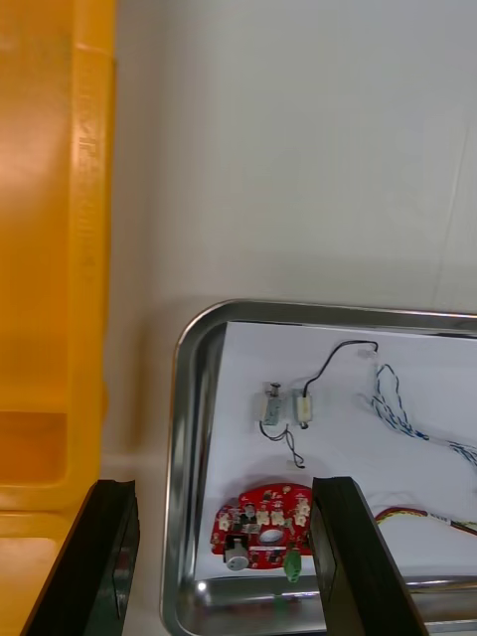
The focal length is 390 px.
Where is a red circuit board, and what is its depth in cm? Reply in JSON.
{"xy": [265, 524], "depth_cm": 27.5}
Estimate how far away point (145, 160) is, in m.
0.232
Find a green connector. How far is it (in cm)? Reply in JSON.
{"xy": [292, 563], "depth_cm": 29.1}
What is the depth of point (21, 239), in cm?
23.0
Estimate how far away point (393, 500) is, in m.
0.307
